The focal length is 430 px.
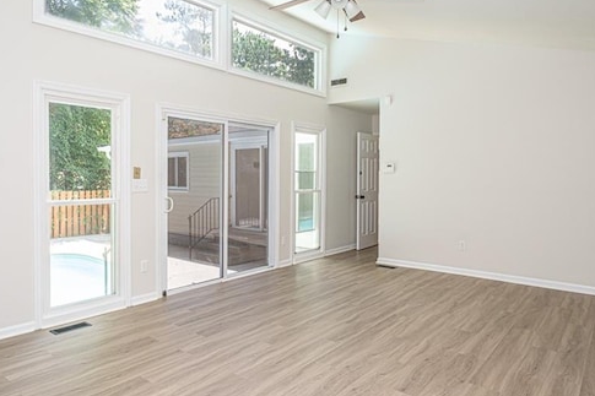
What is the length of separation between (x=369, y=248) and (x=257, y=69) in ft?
12.6

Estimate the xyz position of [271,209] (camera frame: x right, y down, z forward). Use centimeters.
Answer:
(-36, 15, 602)

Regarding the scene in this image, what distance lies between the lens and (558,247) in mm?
5186

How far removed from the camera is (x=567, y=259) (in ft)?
16.9

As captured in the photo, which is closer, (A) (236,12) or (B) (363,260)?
(A) (236,12)

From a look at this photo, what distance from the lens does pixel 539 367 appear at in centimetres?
307

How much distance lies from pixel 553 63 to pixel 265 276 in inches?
171

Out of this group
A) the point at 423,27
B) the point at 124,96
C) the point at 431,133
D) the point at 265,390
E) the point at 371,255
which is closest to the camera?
the point at 265,390

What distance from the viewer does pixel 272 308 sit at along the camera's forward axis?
4319 millimetres

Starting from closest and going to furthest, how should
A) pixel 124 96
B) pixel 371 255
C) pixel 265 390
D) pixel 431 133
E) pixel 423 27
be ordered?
pixel 265 390, pixel 124 96, pixel 423 27, pixel 431 133, pixel 371 255

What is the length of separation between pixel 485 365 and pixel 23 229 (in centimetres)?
372

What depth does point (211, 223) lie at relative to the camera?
5.26 meters

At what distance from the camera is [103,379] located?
2771 millimetres

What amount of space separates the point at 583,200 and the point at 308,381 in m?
4.06

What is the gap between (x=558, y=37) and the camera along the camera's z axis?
14.4ft

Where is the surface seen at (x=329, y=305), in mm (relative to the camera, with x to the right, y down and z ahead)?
(324, 1108, 4439)

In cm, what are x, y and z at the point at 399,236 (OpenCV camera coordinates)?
(150, 56, 638)

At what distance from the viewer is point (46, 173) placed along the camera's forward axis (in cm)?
360

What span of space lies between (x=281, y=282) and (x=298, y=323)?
1450 millimetres

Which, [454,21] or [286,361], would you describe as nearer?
[286,361]

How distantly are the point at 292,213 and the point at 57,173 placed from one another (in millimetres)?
3357

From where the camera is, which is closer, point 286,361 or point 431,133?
point 286,361

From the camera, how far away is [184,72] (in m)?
4.71
